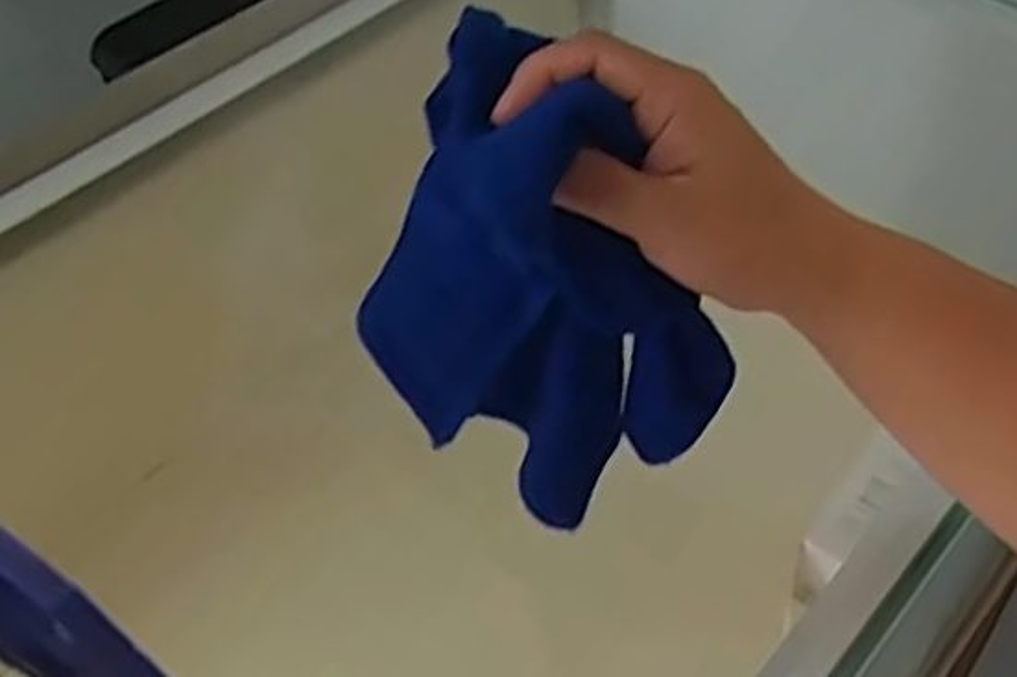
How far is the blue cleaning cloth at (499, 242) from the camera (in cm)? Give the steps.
Edge pixels: (447, 44), (708, 425)
Physical size ≈ 16.7 cm
Size in the image = √((708 - 447)² + (425 - 44)²) = 462 px
Focal length ≈ 1060 px
Distance = focal length × physical size / size in the image = 1060 × 16.7 / 462 = 38.3 cm
